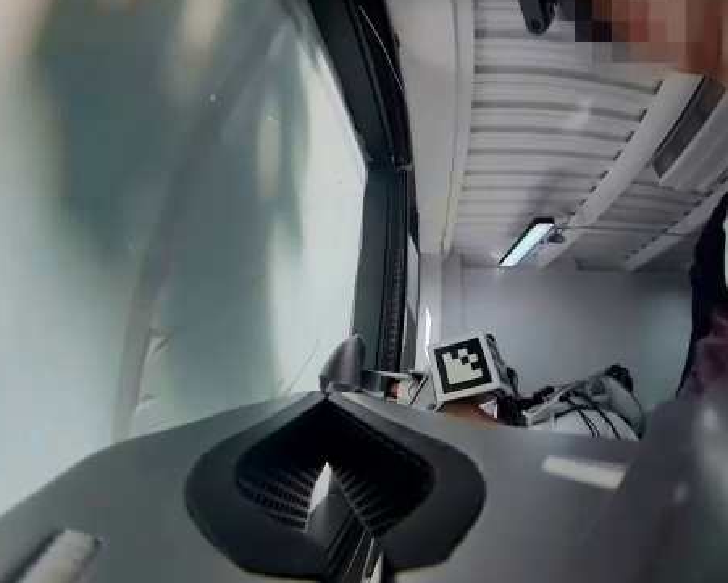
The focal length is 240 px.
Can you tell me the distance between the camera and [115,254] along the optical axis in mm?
78

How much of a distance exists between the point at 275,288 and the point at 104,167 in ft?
0.550

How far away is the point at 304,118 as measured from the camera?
251mm

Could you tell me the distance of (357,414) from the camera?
0.087m

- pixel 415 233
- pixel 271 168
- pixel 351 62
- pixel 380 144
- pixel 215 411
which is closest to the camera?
pixel 215 411

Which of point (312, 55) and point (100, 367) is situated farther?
point (312, 55)

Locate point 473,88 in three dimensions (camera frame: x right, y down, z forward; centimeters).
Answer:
(77.5, -129.3, 126.8)

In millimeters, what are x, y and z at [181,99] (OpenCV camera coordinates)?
(-106, -118, 96)

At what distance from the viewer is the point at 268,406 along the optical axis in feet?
0.289

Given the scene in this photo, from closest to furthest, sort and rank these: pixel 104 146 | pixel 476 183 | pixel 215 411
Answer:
pixel 104 146 < pixel 215 411 < pixel 476 183

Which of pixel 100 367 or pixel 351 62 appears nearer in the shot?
pixel 100 367

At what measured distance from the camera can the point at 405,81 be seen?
1.086 m

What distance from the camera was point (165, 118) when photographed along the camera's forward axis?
90 millimetres

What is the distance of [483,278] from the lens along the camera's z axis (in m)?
3.714

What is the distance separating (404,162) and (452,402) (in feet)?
1.735

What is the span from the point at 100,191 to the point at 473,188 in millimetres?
2705

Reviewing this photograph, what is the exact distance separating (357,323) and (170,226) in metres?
0.393

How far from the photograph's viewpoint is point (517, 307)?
3.512m

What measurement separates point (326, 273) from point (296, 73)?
270 millimetres

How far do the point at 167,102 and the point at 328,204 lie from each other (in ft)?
0.856

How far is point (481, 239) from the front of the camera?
127.13 inches

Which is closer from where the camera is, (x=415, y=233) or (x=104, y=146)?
(x=104, y=146)

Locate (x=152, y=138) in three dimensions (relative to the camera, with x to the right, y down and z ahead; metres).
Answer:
(-0.110, -0.083, 0.085)
